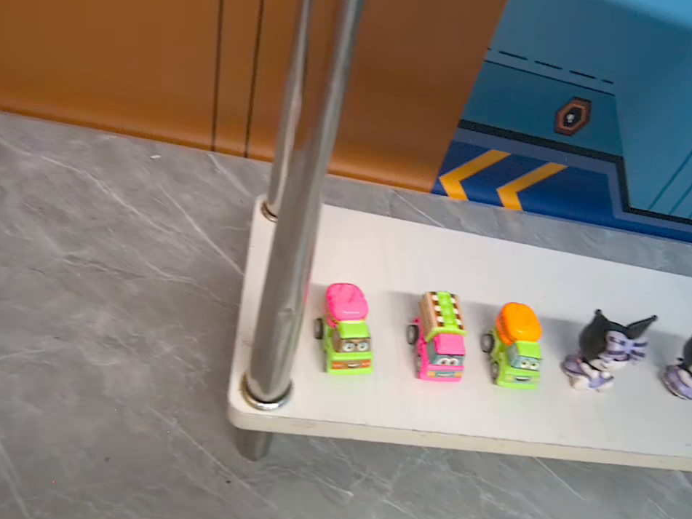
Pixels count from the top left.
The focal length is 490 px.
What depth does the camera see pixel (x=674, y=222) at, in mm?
around 720 millimeters
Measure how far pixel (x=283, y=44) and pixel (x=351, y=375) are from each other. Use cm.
around 35.8 centimeters
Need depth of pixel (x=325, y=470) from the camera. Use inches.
around 12.7 inches
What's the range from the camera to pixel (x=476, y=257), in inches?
around 16.8 inches
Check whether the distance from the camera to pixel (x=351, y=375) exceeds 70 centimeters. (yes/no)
no
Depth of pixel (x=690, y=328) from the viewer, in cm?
around 43.3 centimeters
